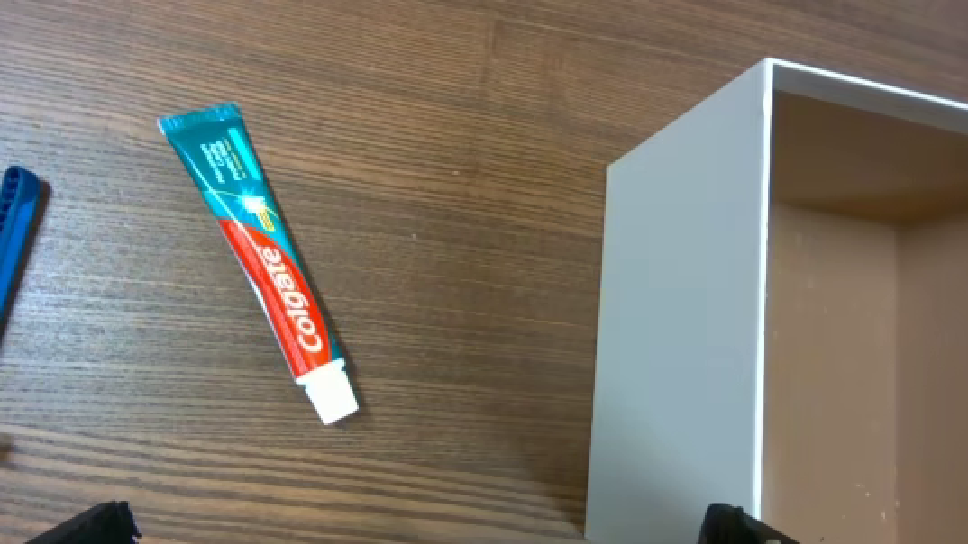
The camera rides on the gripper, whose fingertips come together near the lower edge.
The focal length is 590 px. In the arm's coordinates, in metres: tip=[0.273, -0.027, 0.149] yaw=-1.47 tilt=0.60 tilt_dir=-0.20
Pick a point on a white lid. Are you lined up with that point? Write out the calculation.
White lid: at (328, 380)
Spot straight below the gripper: (341, 445)
Offset right in the picture ~ -0.007 m
Offset up in the picture ~ 0.028 m
Picture right, in the arm's axes = (cos(yaw), sin(yaw)) = (cos(-1.47), sin(-1.47)) = (0.101, -0.995)
Picture up, in the arm's axes = (-sin(yaw), cos(yaw)) = (0.995, 0.101)
Move = offset right * picture right + offset up * picture up = -0.007 * (0.101, -0.995) + 0.028 * (0.995, 0.101) = (0.027, 0.010) m
New position = tip + move = (0.273, -0.027) + (0.027, 0.010) = (0.300, -0.017) m
Length of the move = sqrt(0.027**2 + 0.010**2) = 0.029 m
Lined up (within 0.02 m)? 0.029 >= 0.02, so no
